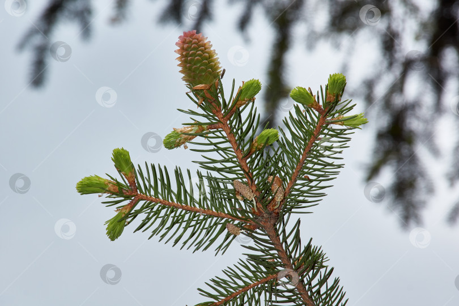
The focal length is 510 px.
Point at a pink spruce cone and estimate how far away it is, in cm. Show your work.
Pixel: (197, 59)
Endpoints: (186, 32), (207, 84)
Size in pixels = sqrt((207 - 186)**2 + (84 - 32)**2) = 56 px
Actual size ~ 3.0 cm
Distance = focal length * actual size / size in pixels = 510 * 3.0 / 56 = 27.3 cm
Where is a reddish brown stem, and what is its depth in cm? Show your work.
Pixel: (188, 207)
Endpoints: (124, 194), (255, 223)
Size in pixels = sqrt((255 - 124)**2 + (223 - 194)**2) = 134 px
Actual size ~ 7.8 cm
Distance = focal length * actual size / size in pixels = 510 * 7.8 / 134 = 29.7 cm
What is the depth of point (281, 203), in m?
0.303
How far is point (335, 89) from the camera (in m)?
0.278
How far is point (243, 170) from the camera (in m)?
0.299
